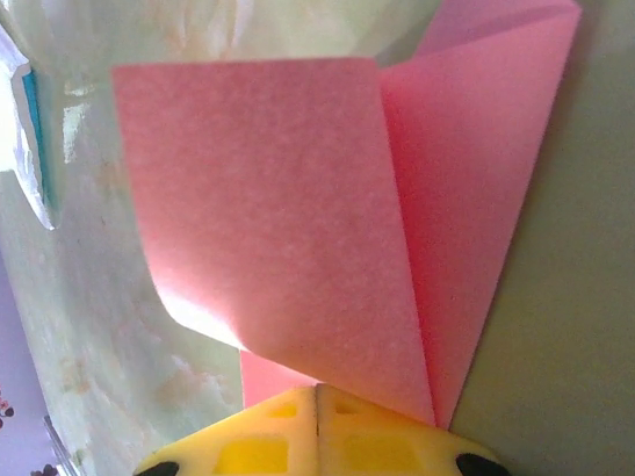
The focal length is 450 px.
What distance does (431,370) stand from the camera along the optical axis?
0.237ft

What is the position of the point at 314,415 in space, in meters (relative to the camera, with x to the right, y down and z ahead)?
(-0.001, 0.030, 0.077)

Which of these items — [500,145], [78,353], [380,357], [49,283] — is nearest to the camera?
[500,145]

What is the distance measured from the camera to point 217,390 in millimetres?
141

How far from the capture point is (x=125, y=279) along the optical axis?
183 millimetres

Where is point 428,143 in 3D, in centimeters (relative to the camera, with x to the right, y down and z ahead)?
(1.5, -1.3, 6.2)

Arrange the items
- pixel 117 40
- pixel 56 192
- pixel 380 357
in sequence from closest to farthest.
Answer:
pixel 380 357, pixel 117 40, pixel 56 192

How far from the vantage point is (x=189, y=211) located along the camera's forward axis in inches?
2.90

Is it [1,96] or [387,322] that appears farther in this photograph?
[1,96]

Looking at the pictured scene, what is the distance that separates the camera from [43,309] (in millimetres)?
388

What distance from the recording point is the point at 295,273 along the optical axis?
7.3 centimetres

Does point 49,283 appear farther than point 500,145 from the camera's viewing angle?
Yes

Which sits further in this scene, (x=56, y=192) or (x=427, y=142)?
(x=56, y=192)

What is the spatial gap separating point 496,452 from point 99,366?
0.845 feet

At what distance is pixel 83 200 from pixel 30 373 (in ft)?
1.95

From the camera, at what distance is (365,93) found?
6.1cm

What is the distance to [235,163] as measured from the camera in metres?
0.07

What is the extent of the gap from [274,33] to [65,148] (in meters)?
0.17

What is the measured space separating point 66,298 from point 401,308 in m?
0.29

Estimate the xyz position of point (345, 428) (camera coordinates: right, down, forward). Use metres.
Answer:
(0.004, 0.030, 0.072)

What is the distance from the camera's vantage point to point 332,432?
0.07 m

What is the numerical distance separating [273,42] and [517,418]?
73 mm

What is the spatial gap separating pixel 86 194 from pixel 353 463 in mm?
178
